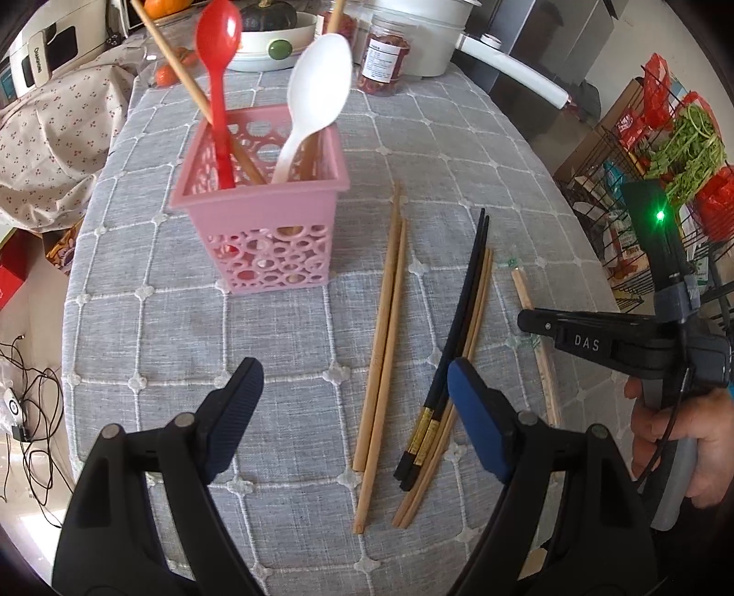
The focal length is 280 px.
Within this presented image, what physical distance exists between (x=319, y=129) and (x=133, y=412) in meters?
0.21

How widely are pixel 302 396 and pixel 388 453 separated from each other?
0.07m

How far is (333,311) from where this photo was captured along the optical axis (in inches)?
7.52

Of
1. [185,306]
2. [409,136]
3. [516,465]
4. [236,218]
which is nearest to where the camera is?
[516,465]

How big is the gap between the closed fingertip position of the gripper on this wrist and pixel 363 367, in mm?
51

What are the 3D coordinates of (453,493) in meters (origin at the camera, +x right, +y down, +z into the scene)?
(0.068, 0.140, 0.146)

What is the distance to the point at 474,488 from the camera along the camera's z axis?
0.15 meters

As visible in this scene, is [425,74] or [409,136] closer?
[409,136]

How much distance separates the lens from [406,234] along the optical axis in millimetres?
224

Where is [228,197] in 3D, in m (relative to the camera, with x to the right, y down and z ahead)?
(-0.050, -0.036, 0.100)

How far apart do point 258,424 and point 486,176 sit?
325 mm

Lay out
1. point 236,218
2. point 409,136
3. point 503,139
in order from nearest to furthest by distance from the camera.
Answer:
point 236,218 → point 409,136 → point 503,139

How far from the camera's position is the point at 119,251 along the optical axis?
178 mm

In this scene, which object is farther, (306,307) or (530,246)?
(530,246)

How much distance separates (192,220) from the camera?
0.356ft

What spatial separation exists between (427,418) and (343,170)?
0.498 ft

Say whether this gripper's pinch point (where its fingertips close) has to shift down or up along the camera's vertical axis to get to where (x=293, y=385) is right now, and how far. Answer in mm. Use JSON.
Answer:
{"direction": "down", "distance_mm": 26}

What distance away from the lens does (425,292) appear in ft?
0.68

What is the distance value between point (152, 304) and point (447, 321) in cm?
21.9

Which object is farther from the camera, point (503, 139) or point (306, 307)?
point (503, 139)

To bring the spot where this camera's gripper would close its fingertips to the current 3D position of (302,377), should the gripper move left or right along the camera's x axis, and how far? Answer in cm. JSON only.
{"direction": "left", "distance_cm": 3.2}

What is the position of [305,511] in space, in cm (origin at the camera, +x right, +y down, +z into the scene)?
(-3.0, 13.8, 13.3)

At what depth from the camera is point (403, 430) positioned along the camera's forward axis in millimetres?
164

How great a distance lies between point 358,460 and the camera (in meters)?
0.15

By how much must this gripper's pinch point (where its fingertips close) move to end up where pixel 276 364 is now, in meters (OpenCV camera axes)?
(-0.049, 0.014, 0.040)

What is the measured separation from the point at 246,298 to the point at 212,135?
0.359 ft

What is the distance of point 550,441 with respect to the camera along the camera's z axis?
5.7 centimetres
